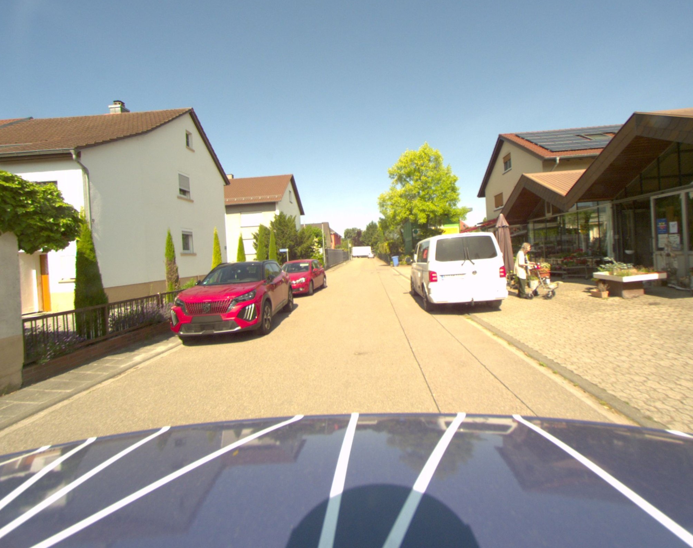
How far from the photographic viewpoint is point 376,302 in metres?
11.3

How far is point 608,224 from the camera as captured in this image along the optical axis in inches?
428

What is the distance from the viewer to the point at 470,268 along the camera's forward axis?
281 inches

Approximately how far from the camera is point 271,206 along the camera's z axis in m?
31.1

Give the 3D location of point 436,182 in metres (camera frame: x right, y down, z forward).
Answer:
(8.90, -8.97, 30.19)

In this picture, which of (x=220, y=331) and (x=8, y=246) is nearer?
(x=8, y=246)

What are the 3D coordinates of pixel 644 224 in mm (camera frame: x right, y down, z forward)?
(10472, -1735, 10620)

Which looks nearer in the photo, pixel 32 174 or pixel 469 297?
pixel 469 297

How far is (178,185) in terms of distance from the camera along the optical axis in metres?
14.8

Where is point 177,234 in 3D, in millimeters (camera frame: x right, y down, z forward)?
(-7779, -1831, 14730)

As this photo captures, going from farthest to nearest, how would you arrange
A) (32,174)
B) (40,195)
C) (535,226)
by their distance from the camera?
(535,226)
(32,174)
(40,195)

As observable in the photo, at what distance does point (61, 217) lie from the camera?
4.42 metres

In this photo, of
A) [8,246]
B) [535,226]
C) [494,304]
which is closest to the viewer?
[8,246]

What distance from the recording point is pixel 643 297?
743 centimetres

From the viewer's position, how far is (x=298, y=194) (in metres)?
38.1

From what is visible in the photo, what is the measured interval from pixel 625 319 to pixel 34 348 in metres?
10.5

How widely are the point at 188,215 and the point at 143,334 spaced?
33.7 feet

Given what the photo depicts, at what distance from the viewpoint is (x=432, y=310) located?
7.32m

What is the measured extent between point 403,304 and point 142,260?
10075 mm

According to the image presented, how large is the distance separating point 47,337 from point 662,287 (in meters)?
13.3

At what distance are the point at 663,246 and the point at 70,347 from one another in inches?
551

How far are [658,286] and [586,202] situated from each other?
14.1ft

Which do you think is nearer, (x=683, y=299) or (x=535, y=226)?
(x=683, y=299)
